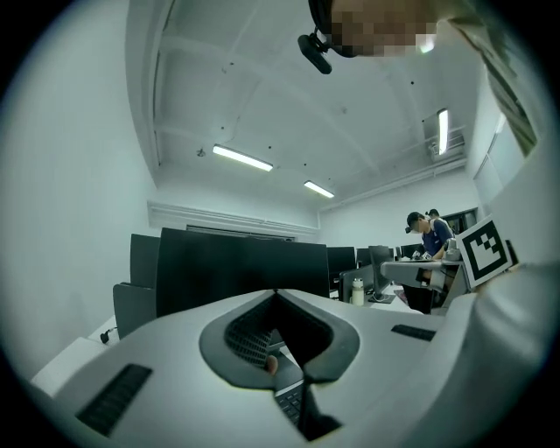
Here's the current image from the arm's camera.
Ranking the spot at (240, 178) and the pale bottle at (355, 291) by depth, the farther comes out as the spot at (240, 178).
The 3D distance between the monitor at (235, 271) and the spot at (209, 144) comes to 3.12 meters.
In this image, the depth of the monitor at (235, 271) is roughly 0.31 meters.
From the camera, the spot at (324, 165) is more distant than the spot at (182, 121) by 1.48 meters.
The Euclidean distance from the spot at (240, 178) to the pale bottle at (355, 291) measures 3.71 meters.
Depth comparison of the spot at (267, 112) and the spot at (209, 144): the farther is the spot at (209, 144).
Between the spot at (248, 136) and the spot at (392, 179), the more distant from the lens is the spot at (392, 179).
